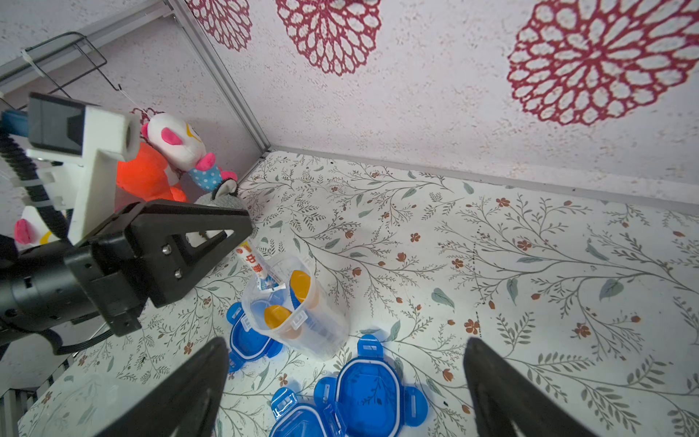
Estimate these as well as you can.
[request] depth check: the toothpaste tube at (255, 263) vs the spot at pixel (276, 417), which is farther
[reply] the spot at pixel (276, 417)
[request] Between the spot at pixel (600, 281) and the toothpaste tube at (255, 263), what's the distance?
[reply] ~39.9 cm
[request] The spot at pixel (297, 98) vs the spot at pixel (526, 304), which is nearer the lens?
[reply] the spot at pixel (526, 304)
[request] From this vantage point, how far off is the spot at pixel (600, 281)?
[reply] ~28.9 cm
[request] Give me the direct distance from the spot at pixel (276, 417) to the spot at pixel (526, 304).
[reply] ~33.6 cm
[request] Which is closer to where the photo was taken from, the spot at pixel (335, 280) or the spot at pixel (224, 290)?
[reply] the spot at pixel (335, 280)
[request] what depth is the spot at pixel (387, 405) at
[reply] ~27.9 cm
